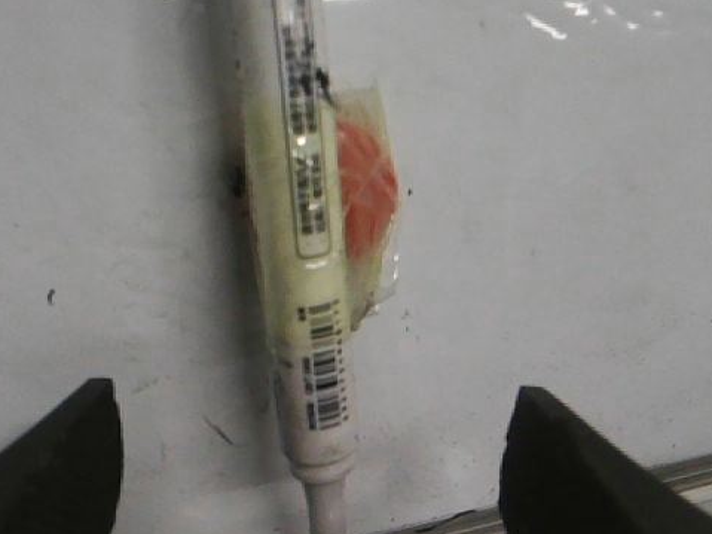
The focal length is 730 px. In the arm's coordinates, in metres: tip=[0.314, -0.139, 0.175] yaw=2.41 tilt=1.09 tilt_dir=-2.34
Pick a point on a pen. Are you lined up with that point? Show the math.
Pen: at (302, 195)
Spot straight below the gripper: (299, 504)
Error right in the image ≈ -0.005 m
Error up in the image ≈ 0.033 m
Image right, in the arm's axes = (cos(yaw), sin(yaw)) = (cos(2.41), sin(2.41)) = (-0.744, 0.668)
Image up, in the arm's axes = (-sin(yaw), cos(yaw)) = (-0.668, -0.744)
Move = error right × image right + error up × image up = -0.005 × (-0.744, 0.668) + 0.033 × (-0.668, -0.744) = (-0.018, -0.028) m
Target = tip + move = (0.314, -0.139) + (-0.018, -0.028) = (0.296, -0.167) m
Distance to move = √((-0.018)² + (-0.028)²) = 0.033 m
Lined up (within 0.02 m)? 0.033 ≥ 0.02, so no
